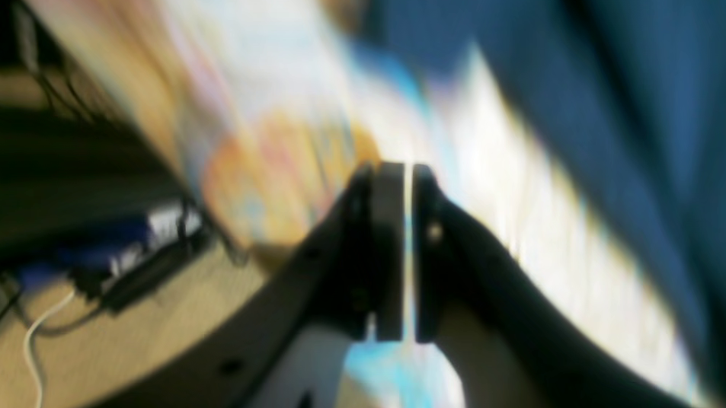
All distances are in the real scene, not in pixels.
The estimated distance from the spot at (725, 262) to the spot at (351, 27) is 162 millimeters.
Comparing the spot at (471, 262) with the spot at (615, 134), the object at greater depth is the spot at (615, 134).
The camera's distance to the spot at (725, 262) comes out to 147 millimeters.
The spot at (571, 62) is at a depth of 129 millimeters.
The direct distance between the spot at (571, 62) and the spot at (267, 92) works out to 95 millimeters.
Relative to the camera, the spot at (267, 92) sits at a depth of 124 millimeters.
Seen from the camera, the spot at (650, 190) lies at a depth of 141 millimeters.
